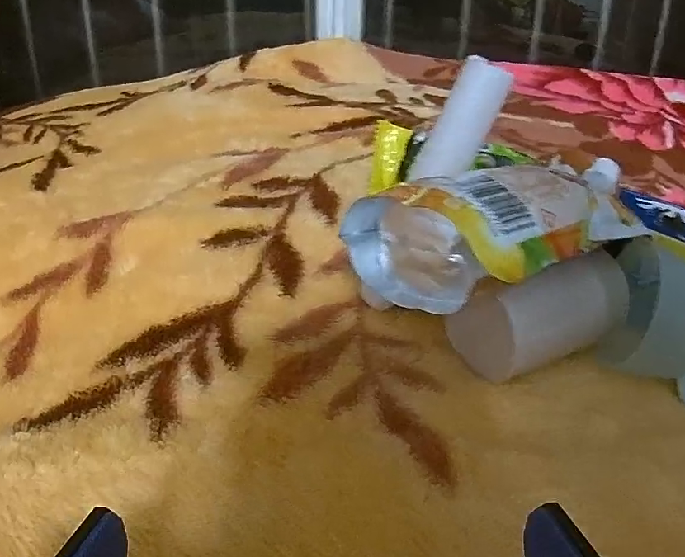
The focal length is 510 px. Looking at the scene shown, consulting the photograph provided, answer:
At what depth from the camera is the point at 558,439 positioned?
0.561 feet

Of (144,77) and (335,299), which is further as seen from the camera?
(144,77)

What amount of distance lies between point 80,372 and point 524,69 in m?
0.598

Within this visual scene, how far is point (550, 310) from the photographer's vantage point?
0.189m

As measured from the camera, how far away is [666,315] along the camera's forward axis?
0.606ft

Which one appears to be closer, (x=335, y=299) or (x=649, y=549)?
(x=649, y=549)

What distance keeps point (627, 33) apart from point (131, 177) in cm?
74.6

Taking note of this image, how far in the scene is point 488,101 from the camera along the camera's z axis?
18.7 cm

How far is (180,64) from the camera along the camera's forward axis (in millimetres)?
687

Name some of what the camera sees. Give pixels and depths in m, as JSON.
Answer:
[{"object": "yellow juice pouch", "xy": [464, 222], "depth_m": 0.138}, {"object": "pale cylinder", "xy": [538, 323], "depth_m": 0.186}, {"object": "white tube", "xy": [469, 119], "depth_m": 0.189}]

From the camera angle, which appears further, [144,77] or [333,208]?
[144,77]

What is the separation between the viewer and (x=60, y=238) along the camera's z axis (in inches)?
10.47

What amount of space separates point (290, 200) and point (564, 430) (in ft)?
0.654

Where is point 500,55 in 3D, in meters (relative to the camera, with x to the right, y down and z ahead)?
(0.233, -0.343, 0.690)

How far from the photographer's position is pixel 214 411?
178 mm

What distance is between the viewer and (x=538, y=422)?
18.0 centimetres

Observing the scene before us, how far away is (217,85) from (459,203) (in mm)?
417

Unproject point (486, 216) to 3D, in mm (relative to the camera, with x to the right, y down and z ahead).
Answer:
(41, -19, 143)
